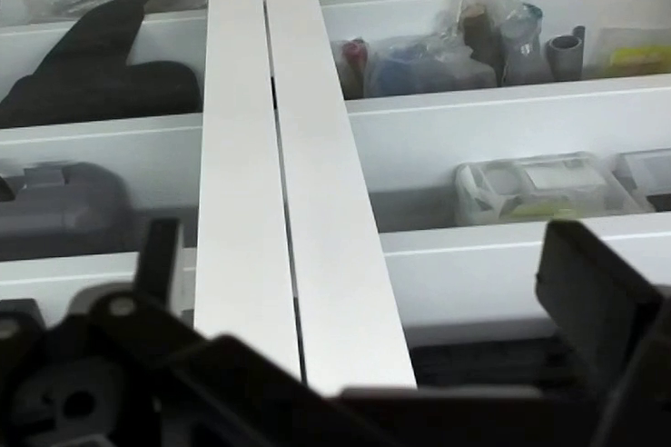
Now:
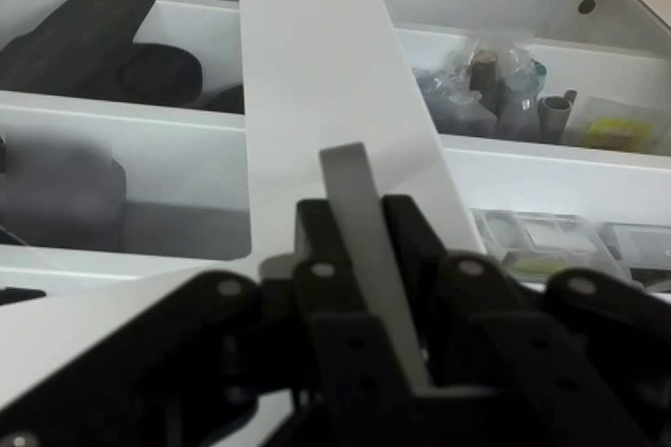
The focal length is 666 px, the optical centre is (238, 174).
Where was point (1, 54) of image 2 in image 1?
[9, 97]
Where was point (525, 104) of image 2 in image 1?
[524, 49]
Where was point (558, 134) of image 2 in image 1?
[576, 73]
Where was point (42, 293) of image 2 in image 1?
[32, 300]
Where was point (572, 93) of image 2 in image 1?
[580, 28]
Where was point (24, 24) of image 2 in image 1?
[30, 67]
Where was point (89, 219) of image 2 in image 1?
[85, 231]
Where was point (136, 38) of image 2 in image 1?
[130, 60]
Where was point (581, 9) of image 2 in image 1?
out of view
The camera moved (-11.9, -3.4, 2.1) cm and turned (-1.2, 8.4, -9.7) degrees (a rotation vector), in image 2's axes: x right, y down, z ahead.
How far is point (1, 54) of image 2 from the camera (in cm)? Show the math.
Match in image 1: (9, 97)
Lens distortion: small
With the camera's turn undone = (9, 97) rotated by (1.2, -8.4, 9.7) degrees = (-88, 29)
Disparity in x = -88 - 1 = -89 px
Pixels from centre = -88 - 238 = -326 px
Depth = (focal length * move right - pixels from centre * move ahead) / disparity = (666 * (-11.9) - (-326) * 2.1) / (-89) = (-7925.4 - (-684.6)) / (-89) = -7240.8 / (-89) = 81.4 cm
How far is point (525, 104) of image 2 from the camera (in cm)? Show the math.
Match in image 1: (524, 49)
Lens distortion: small
With the camera's turn undone = (524, 49) rotated by (1.2, -8.4, 9.7) degrees = (433, 81)
Disparity in x = 433 - 525 = -92 px
Pixels from centre = 433 - 238 = 195 px
Depth = (focal length * move right - pixels from centre * move ahead) / disparity = (666 * (-11.9) - 195 * 2.1) / (-92) = (-7925.4 - 409.5) / (-92) = -8334.9 / (-92) = 90.6 cm
